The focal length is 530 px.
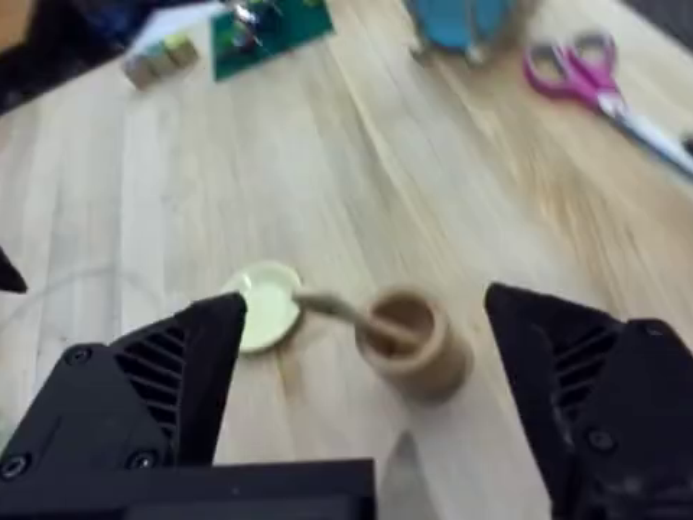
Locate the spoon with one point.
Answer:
(334, 314)

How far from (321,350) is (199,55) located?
1.608 feet

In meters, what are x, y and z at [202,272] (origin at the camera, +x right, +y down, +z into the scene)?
(-0.130, 0.011, 0.483)

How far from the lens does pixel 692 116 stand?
392 millimetres

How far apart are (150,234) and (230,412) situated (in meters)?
0.226

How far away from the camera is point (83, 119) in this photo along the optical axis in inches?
28.09

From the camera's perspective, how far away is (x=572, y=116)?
1.421ft

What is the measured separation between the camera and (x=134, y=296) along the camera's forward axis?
1.627 feet

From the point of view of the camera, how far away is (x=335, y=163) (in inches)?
19.70

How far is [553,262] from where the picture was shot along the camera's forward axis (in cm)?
36.8

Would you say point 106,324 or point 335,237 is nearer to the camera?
point 335,237

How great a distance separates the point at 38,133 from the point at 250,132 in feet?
1.177

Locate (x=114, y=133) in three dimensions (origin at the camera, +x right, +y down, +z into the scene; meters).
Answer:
(-0.290, -0.159, 0.668)

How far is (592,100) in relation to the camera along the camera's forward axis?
423mm

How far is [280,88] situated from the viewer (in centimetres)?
59.9

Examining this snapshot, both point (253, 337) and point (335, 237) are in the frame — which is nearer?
point (253, 337)

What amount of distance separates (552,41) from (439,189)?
0.638 ft
